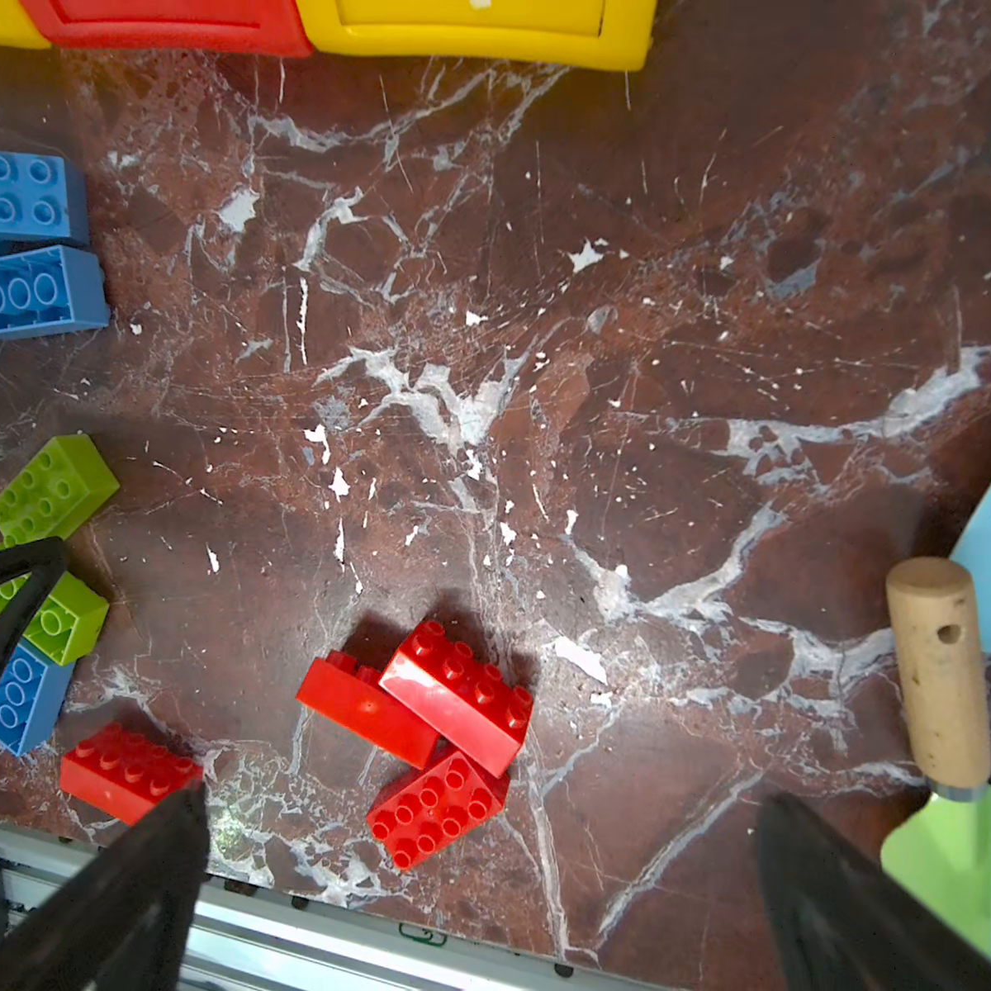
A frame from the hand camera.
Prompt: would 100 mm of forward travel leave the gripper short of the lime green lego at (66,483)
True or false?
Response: true

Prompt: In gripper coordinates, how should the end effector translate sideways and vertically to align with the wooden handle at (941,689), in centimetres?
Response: 16 cm right, then 5 cm down

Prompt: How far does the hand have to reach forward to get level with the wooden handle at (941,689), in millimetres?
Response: 77 mm

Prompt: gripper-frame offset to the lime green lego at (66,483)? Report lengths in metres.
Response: 0.20 m left, then 0.03 m down, then 0.19 m forward

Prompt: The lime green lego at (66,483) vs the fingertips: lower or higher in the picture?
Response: higher

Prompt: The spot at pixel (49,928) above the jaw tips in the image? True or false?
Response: false

